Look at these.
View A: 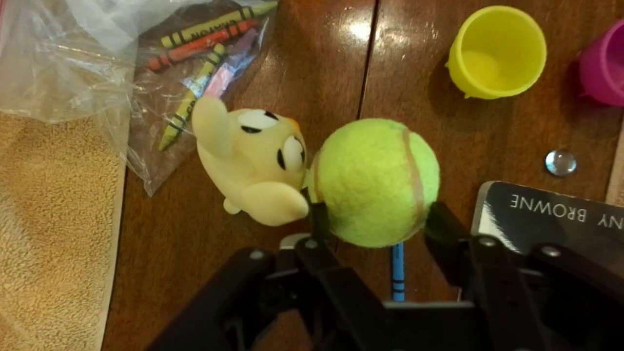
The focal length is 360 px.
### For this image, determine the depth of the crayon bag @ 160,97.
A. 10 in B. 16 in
A

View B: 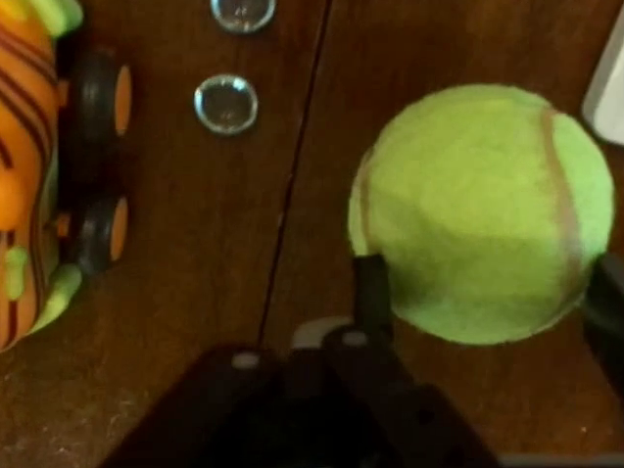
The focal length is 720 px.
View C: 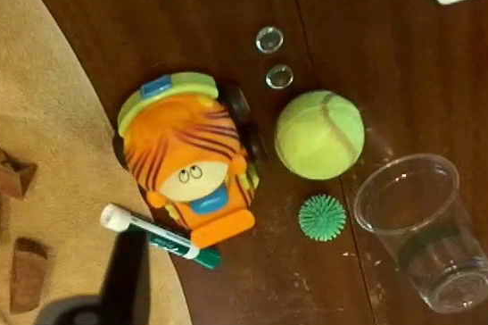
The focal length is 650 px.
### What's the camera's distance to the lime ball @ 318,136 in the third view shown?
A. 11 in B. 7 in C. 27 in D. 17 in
D

